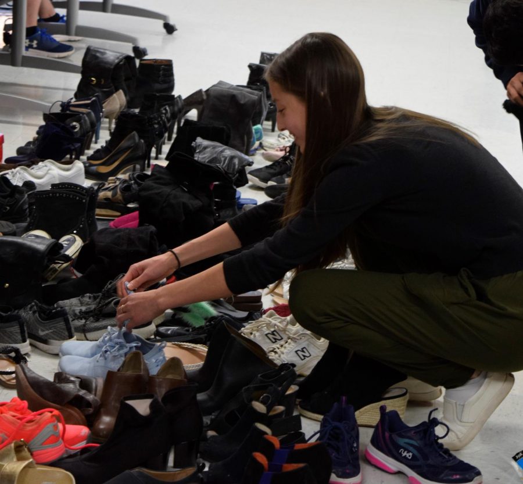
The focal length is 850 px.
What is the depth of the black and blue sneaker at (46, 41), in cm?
631.2
